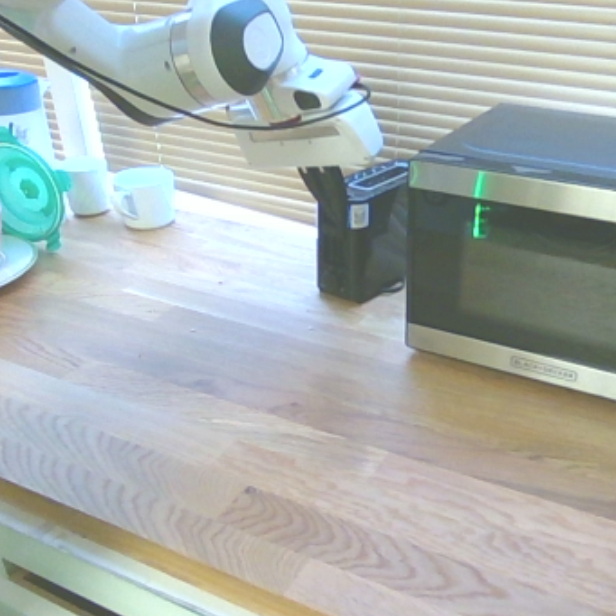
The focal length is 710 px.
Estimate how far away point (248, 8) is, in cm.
67.5
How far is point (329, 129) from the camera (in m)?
0.808
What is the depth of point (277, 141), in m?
0.860
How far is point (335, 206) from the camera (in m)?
0.907
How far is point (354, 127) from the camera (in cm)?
77.9
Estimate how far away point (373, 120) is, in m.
0.797
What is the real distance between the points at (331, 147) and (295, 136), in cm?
5.2
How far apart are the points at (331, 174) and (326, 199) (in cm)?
4.6
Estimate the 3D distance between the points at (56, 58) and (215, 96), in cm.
14.2
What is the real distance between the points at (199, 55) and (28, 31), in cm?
14.2
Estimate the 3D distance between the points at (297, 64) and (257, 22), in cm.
9.1
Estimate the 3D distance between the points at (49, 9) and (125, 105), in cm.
18.3
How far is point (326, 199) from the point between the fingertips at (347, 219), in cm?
4.2
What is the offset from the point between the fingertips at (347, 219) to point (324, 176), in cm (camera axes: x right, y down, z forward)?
-2.5, -4.5, -5.6
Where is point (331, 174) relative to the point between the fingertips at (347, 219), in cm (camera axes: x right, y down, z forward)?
-1.5, -4.5, -6.4
